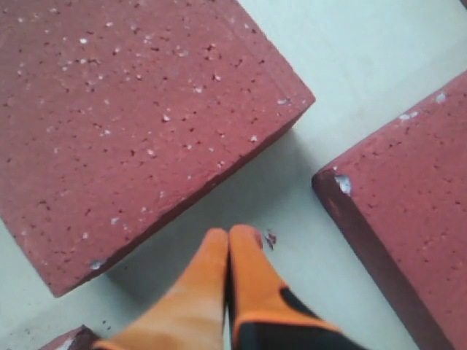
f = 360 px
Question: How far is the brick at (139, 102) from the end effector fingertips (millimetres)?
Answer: Around 66 mm.

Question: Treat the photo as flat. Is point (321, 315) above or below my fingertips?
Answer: Below.

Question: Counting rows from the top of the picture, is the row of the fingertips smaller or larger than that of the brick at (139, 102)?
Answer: Larger.

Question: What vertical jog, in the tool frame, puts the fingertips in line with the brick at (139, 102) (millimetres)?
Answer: 45 mm up.

